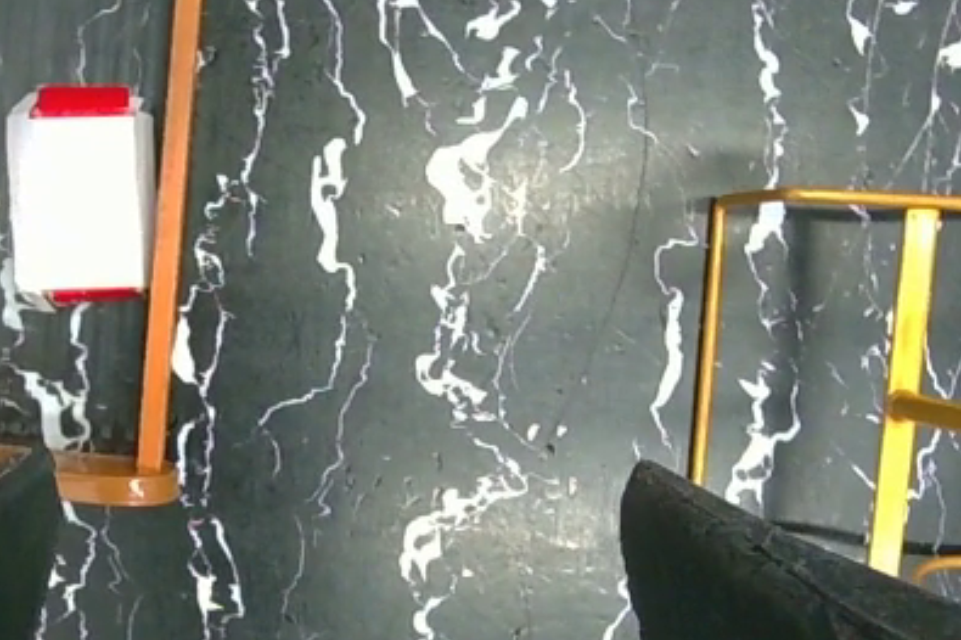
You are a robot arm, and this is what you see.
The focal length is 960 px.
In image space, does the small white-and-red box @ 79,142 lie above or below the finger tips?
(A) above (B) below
(A) above
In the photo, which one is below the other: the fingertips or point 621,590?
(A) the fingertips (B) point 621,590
(B) point 621,590
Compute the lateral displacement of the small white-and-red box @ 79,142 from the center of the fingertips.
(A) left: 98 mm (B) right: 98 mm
(A) left: 98 mm
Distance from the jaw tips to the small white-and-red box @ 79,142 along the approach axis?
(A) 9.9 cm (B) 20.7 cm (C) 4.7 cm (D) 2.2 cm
(B) 20.7 cm
